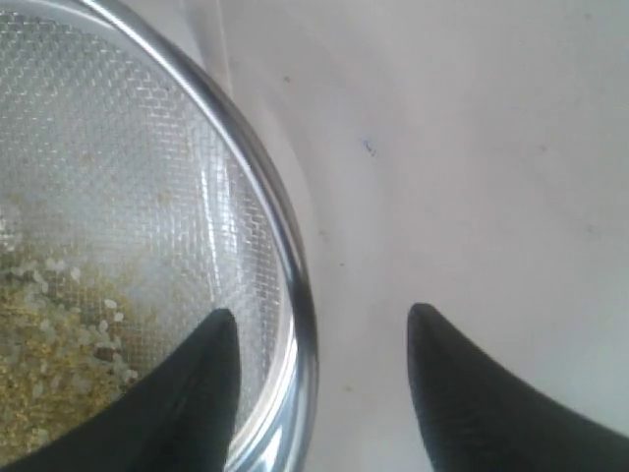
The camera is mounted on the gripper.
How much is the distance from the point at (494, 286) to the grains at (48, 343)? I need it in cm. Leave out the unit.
16.0

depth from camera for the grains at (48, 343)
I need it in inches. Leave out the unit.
6.7

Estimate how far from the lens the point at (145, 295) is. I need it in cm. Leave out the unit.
17.6

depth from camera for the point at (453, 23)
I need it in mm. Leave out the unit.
159

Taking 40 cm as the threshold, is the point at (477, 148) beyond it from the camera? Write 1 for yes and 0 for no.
0

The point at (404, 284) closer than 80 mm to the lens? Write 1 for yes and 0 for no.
0

